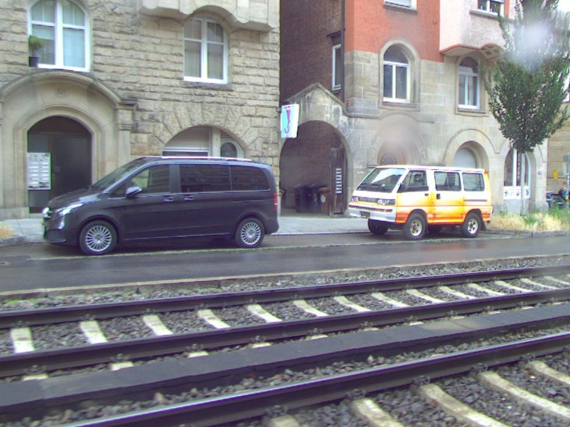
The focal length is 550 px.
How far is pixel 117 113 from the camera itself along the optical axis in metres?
15.0

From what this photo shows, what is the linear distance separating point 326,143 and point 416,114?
3.63m

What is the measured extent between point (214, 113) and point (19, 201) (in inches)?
230

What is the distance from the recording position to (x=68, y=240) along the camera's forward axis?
34.4 ft

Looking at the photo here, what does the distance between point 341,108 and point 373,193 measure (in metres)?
5.34

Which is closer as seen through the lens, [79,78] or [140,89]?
[79,78]

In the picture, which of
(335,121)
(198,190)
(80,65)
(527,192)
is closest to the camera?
(198,190)

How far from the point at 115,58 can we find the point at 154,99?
59.1 inches

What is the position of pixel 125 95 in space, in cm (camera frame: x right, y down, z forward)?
(-434, -309, 1489)

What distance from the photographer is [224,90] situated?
655 inches

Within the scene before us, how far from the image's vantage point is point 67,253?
10327 millimetres

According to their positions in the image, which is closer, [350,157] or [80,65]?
[80,65]

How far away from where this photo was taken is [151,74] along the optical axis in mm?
15527

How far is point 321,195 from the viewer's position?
19.9 m

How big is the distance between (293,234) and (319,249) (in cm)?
286

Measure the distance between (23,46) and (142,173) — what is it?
19.2ft

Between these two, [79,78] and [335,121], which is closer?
[79,78]

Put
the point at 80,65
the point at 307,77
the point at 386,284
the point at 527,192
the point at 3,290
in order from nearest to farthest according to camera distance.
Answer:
the point at 386,284 < the point at 3,290 < the point at 80,65 < the point at 307,77 < the point at 527,192

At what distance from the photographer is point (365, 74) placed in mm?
19343

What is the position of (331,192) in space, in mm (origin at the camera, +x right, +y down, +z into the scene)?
(1669, -723, 19392)

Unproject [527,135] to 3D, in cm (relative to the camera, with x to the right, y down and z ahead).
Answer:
(814, -251, 1814)

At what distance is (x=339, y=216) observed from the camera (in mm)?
18629

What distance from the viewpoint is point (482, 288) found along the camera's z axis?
8.36 m
